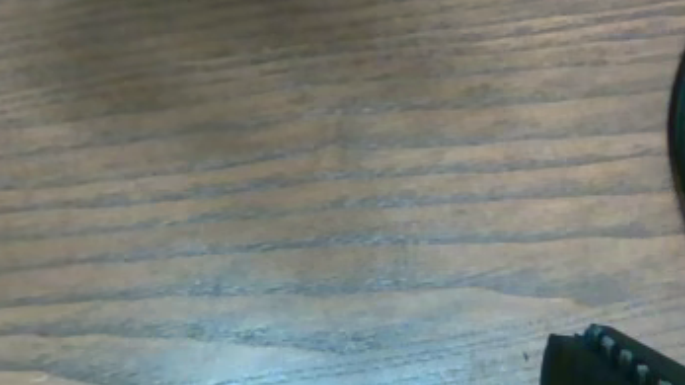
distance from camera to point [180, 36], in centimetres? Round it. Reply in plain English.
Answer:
From the lens, point [180, 36] is about 22 centimetres away.
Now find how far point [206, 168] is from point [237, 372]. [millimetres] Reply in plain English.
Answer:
The vector from point [237, 372] to point [206, 168] has a length of 71 millimetres.
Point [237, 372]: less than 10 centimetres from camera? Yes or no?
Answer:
No.
